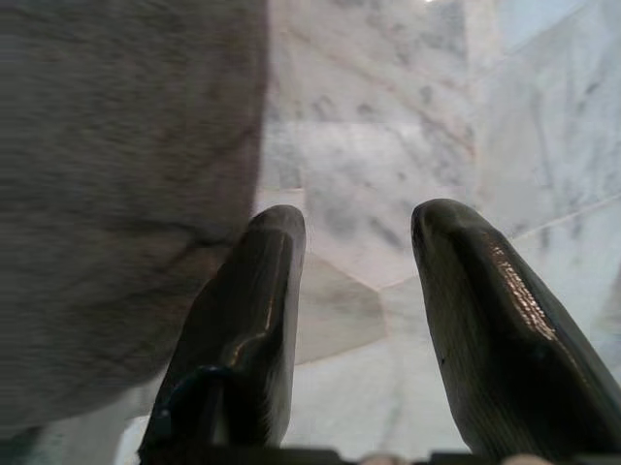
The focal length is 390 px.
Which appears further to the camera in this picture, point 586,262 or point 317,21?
point 586,262

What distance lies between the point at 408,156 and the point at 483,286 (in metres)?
0.646

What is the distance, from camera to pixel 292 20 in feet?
2.049

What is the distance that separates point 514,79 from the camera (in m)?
0.712

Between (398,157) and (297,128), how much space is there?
182 mm

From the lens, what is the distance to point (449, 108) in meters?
0.689

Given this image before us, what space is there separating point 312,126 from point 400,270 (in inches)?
11.57

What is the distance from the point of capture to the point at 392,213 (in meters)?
0.684

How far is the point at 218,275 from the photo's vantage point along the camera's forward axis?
6.8 centimetres

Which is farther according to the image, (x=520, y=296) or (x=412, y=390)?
(x=412, y=390)

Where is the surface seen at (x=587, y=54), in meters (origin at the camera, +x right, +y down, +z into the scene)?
(0.529, -0.324, 0.743)

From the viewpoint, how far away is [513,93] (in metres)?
0.714

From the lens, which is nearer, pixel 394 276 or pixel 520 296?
pixel 520 296

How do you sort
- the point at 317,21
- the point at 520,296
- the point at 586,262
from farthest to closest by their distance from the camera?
the point at 586,262
the point at 317,21
the point at 520,296

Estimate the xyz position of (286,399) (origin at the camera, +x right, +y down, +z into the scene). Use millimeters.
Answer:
(-4, 28, 63)

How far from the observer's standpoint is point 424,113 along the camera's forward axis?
68.0 cm

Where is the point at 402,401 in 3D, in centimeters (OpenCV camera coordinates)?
(17.1, 32.7, 71.9)

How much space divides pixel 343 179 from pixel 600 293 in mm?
607

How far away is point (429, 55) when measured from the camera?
0.671 m

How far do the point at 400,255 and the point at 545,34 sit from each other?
489 millimetres

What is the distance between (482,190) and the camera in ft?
2.356

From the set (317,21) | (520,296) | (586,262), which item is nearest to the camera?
(520,296)

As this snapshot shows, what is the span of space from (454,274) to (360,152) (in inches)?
24.02
